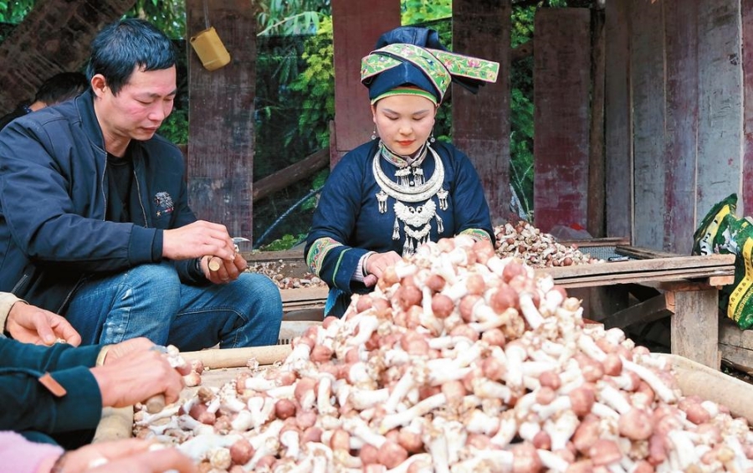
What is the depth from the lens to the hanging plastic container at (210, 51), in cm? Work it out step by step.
Opposite edges: (200, 31), (221, 68)
Actual size parallel to the image plane ≈ 25.8 cm
Size in the image = √((221 − 200)² + (68 − 31)²) = 43 px
Focal length ≈ 770 px
Depth = focal length × actual size ÷ size in the image = 770 × 25.8 ÷ 43 = 462.0 cm
